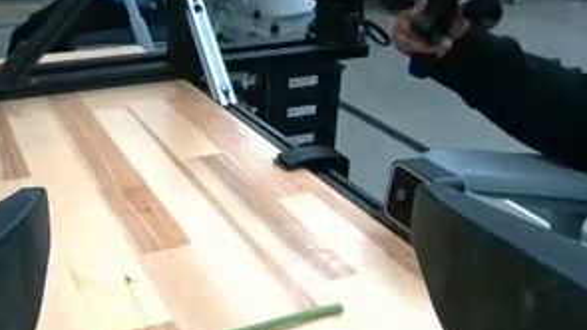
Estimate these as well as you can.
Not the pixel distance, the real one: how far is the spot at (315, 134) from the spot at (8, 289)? 917 millimeters.
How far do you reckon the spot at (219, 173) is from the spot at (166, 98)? 216 millimeters.
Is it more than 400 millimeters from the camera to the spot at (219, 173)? Yes.
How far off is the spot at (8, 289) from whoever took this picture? 83 millimeters.
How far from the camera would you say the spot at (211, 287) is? 433 millimeters.
